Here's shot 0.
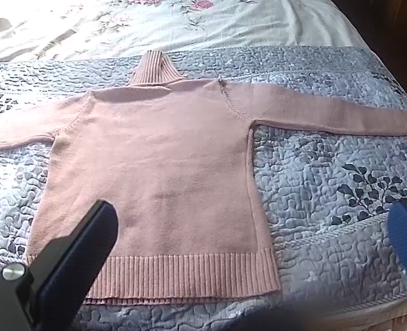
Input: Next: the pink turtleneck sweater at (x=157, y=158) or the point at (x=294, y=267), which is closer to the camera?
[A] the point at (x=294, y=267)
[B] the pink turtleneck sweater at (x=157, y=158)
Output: A
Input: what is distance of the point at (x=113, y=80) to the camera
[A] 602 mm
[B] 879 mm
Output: B
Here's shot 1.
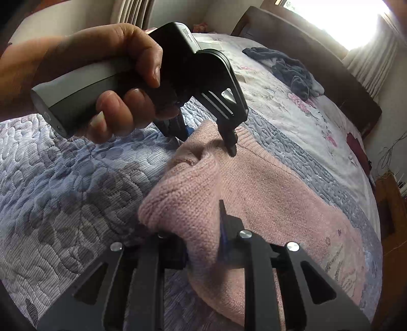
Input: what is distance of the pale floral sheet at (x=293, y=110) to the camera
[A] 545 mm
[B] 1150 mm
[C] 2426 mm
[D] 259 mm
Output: A
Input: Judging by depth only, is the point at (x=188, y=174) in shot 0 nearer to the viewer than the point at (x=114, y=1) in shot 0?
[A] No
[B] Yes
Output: B
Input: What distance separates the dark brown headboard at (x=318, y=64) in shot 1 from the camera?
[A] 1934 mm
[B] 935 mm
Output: B
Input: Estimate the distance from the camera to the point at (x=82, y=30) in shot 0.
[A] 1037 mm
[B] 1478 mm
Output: A
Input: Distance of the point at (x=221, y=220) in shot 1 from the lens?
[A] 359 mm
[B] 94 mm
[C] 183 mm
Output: B
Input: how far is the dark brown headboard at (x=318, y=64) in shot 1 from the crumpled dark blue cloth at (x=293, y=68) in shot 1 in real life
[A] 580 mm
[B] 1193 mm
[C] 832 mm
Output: A
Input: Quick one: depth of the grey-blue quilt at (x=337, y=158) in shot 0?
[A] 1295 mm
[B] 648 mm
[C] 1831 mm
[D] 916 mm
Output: B
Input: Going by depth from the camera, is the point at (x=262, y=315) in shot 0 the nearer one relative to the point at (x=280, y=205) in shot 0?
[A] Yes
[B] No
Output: A
